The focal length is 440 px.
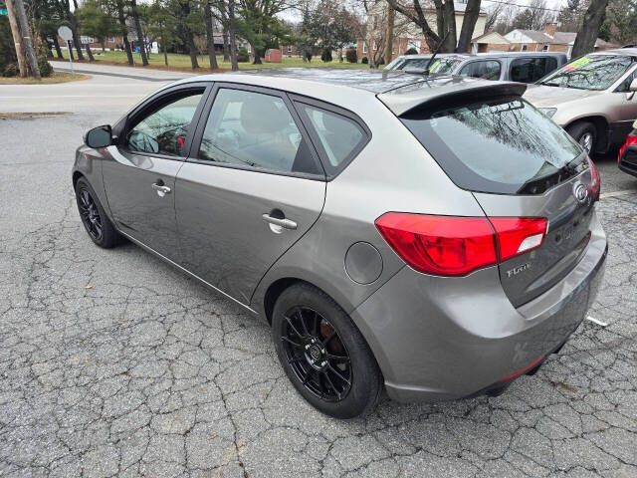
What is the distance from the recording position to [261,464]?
199 cm

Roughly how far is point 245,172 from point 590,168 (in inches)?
70.9

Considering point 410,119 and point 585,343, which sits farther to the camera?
point 585,343

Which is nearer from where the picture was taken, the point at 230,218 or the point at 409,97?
the point at 409,97

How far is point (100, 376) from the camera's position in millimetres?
2520

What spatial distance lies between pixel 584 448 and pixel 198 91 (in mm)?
2865

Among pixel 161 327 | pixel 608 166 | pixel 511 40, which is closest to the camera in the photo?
pixel 161 327

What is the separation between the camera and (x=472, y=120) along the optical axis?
2033mm

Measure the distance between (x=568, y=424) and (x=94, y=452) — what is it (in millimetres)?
2285

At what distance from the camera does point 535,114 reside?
7.75ft

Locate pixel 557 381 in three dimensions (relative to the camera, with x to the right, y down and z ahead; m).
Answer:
(1.34, 0.80, 2.46)

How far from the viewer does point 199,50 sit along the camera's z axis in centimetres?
5756

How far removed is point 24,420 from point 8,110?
13.9m

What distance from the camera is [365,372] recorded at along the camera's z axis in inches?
77.2

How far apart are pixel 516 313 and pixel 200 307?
2.22 meters

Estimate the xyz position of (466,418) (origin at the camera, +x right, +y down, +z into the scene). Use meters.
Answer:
(0.75, 0.92, 2.25)

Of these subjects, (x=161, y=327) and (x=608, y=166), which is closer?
(x=161, y=327)

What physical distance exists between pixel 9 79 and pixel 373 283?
27419 millimetres

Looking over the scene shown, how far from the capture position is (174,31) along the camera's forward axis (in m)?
37.2

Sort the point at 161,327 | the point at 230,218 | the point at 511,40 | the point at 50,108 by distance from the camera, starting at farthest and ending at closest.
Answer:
the point at 511,40, the point at 50,108, the point at 161,327, the point at 230,218

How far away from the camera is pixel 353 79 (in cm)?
234

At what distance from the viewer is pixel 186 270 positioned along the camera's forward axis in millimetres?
3041

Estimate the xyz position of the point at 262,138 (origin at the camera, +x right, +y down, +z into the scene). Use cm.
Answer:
(-31, -54, 239)
